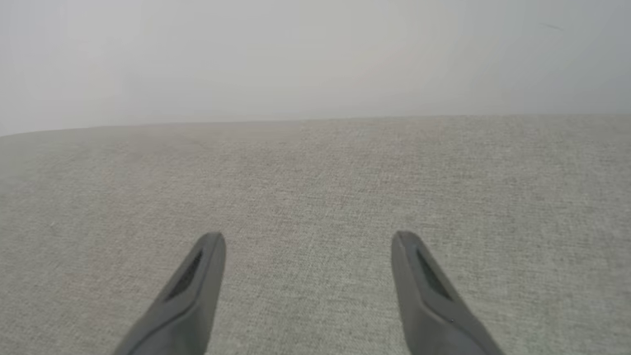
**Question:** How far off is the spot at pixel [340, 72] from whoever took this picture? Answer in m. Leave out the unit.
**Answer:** 0.477

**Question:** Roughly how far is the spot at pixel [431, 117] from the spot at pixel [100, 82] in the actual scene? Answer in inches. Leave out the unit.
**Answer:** 19.8

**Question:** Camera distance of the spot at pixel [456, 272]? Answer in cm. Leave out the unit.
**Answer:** 17.4

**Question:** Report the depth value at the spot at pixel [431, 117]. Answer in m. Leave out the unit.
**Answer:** 0.302

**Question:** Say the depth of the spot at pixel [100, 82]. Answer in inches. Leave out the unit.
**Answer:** 23.0

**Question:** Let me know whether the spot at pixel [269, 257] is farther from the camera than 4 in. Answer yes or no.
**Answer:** yes

